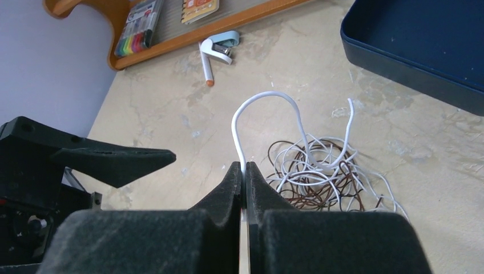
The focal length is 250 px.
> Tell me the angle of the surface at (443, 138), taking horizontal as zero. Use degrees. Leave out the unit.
0
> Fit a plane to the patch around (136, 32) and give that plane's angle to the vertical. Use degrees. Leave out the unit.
80
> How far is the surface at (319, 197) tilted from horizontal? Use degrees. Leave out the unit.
0
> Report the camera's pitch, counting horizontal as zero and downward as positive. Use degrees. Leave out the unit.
57
